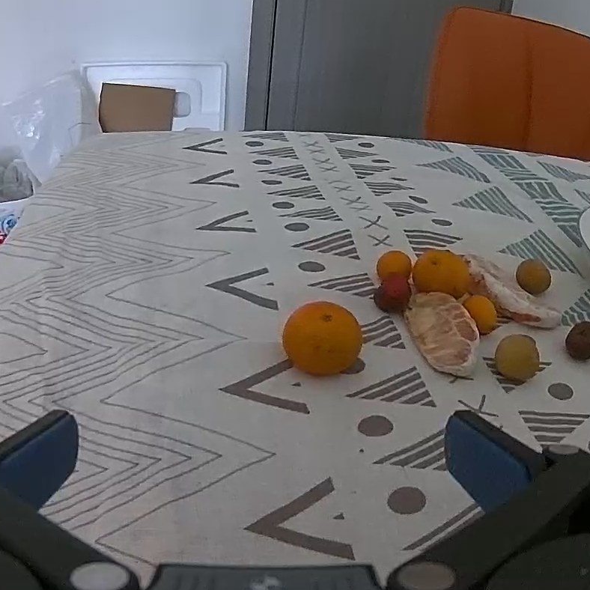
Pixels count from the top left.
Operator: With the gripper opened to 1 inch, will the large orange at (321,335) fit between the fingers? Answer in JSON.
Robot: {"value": false}
